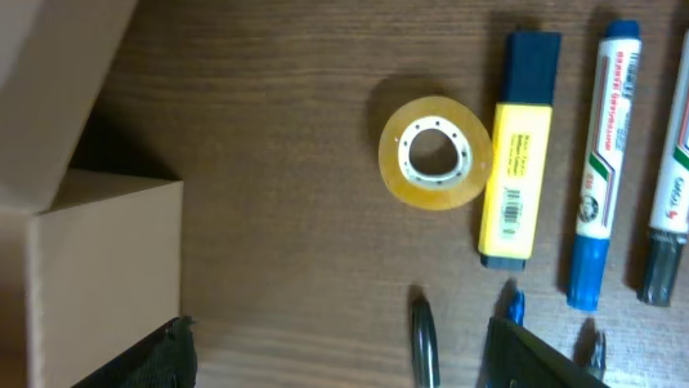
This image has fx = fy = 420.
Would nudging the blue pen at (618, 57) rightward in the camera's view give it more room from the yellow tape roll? yes
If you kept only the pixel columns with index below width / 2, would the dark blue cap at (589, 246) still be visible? no
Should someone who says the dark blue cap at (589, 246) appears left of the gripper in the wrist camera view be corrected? yes
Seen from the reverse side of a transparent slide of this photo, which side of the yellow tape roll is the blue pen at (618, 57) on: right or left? left
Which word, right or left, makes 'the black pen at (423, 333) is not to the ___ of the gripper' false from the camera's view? right
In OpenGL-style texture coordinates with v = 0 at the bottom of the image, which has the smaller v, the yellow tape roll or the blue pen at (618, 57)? the yellow tape roll
